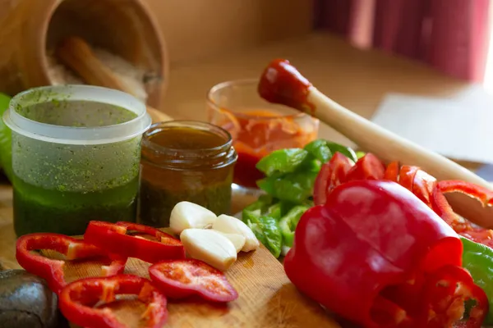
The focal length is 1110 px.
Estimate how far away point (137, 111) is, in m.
0.78
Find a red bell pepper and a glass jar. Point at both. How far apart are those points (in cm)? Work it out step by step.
Red bell pepper: at (64, 248), depth ≈ 70.6 cm
Glass jar: at (256, 125), depth ≈ 86.0 cm
Offset across the image ≈ 14.9 cm
Depth offset = 86.0 − 70.6 = 15.4 cm
Straight-line distance = √(offset across the image² + depth offset²) = √(14.9² + 15.4²) = 21.4 cm
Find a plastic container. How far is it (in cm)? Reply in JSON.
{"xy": [74, 157], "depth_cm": 73.0}
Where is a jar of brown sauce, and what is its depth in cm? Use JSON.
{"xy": [185, 169], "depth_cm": 77.8}
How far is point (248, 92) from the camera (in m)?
0.93
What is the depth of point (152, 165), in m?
0.79
